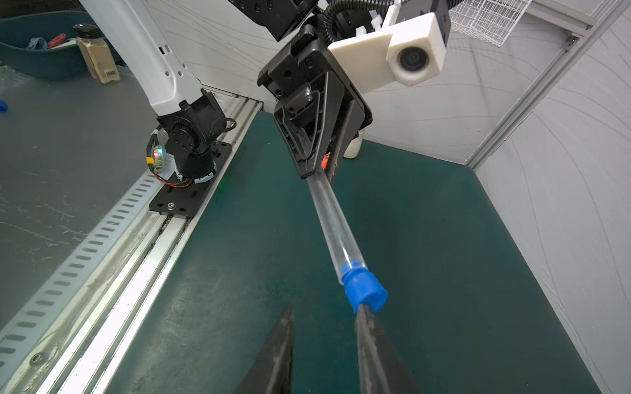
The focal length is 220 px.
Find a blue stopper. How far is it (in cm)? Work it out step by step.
Pixel: (363, 289)
Endpoints: (346, 295), (377, 279)
Apparent size = sqrt((377 - 346)^2 + (295 - 279)^2) = 35 px
Actual size: about 1.5 cm
Depth = focal length * actual size / apparent size = 220 * 1.5 / 35 = 9.4 cm
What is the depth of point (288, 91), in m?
0.200
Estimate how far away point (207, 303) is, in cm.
31.2
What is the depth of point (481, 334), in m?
0.393
